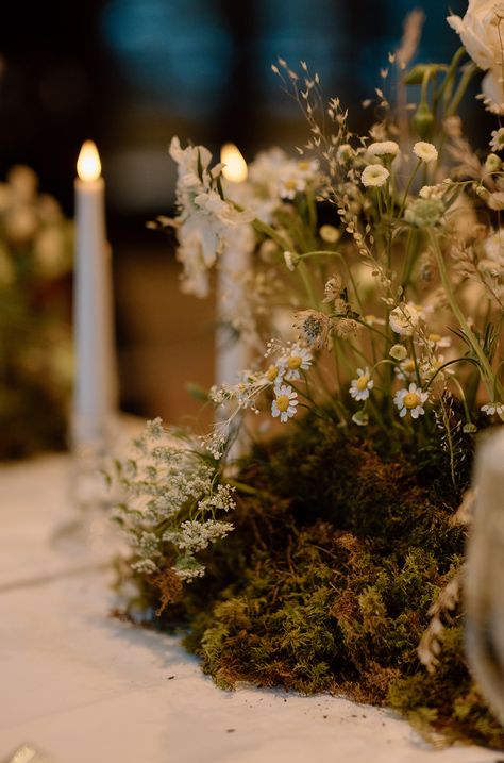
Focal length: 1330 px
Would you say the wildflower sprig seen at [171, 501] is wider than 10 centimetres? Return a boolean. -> false
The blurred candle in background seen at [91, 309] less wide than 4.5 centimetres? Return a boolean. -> true
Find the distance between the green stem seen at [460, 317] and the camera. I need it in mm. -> about 676 millimetres
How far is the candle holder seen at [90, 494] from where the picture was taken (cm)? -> about 96.0 centimetres
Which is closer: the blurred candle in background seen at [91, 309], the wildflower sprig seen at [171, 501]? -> the wildflower sprig
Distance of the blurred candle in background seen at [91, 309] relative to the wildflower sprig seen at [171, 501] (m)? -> about 0.249 metres
